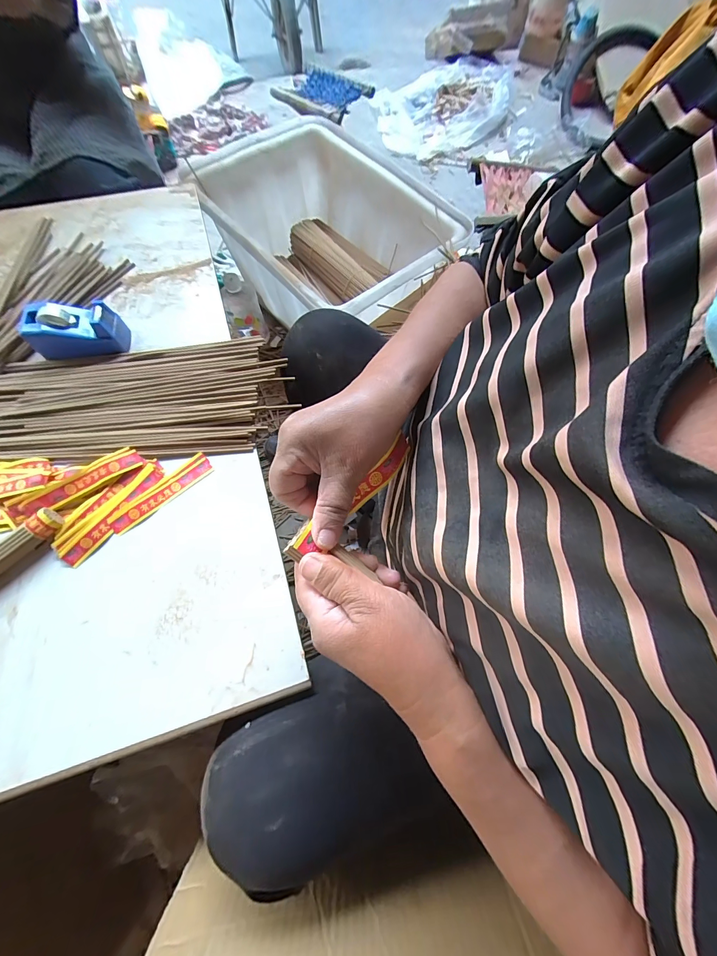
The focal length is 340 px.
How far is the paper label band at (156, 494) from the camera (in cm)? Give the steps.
Endpoints: (112, 529), (208, 460)
Actual span ≈ 13.5 cm
Apparent span = √((208 − 112)² + (529 − 460)²) = 118 px
Distance from the camera = focal length × actual span ÷ apparent span = 340 × 13.5 ÷ 118 = 38.9 cm
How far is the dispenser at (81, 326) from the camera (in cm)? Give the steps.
Endpoints: (18, 331), (130, 330)
Actual span ≈ 14.4 cm
Apparent span = √((130 − 18)² + (331 − 330)²) = 112 px
Distance from the camera = focal length × actual span ÷ apparent span = 340 × 14.4 ÷ 112 = 43.7 cm
